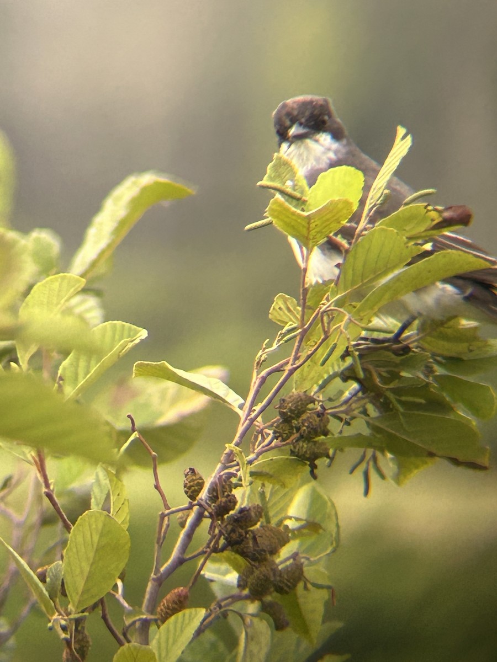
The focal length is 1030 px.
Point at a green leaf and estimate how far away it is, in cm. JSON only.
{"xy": [418, 278], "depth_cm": 35.6}
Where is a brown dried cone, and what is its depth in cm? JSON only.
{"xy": [262, 543], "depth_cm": 35.2}
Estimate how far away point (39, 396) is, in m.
0.218
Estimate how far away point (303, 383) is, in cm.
38.5
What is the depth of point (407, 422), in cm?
38.9
